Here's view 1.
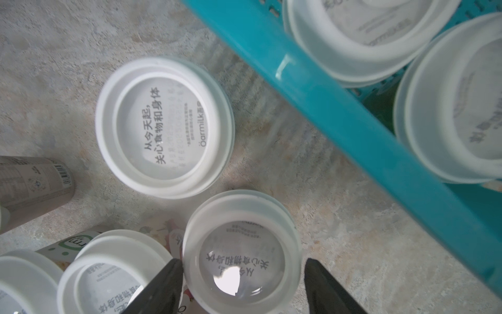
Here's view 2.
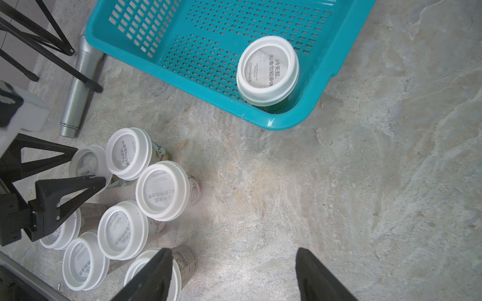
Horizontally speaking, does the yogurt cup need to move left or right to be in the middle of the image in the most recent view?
right
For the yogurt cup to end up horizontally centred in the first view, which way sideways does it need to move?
right
